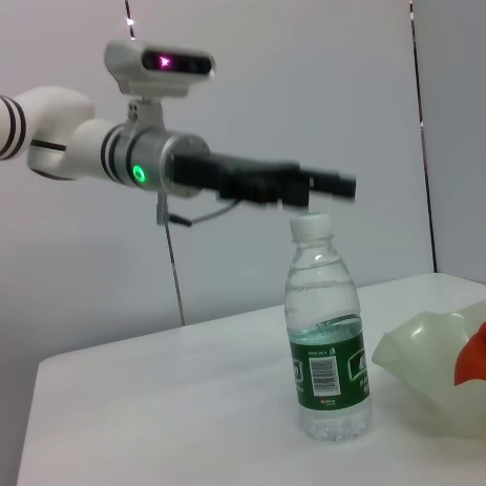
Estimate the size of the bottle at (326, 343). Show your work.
Actual size ~ 17.8 cm
Edges: (311, 215), (338, 441)
Size in the image = sqrt((338 - 311)**2 + (441 - 215)**2) = 228 px
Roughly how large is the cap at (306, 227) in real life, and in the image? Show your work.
Actual size ~ 3.0 cm
Edges: (292, 230), (330, 223)
Size in the image = sqrt((330 - 292)**2 + (230 - 223)**2) = 39 px
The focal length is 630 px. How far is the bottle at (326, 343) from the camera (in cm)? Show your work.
Distance = focal length * actual size / size in the image = 630 * 17.8 / 228 = 49.2 cm
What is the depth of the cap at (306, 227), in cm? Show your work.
Distance = focal length * actual size / size in the image = 630 * 3.0 / 39 = 48.5 cm
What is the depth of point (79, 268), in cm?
86.5
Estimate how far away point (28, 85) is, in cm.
81.1
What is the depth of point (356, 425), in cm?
49.9
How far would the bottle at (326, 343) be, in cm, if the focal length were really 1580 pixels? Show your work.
Distance = focal length * actual size / size in the image = 1580 * 17.8 / 228 = 123.4 cm
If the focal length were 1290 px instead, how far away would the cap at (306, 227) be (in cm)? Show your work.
Distance = focal length * actual size / size in the image = 1290 * 3.0 / 39 = 99.2 cm
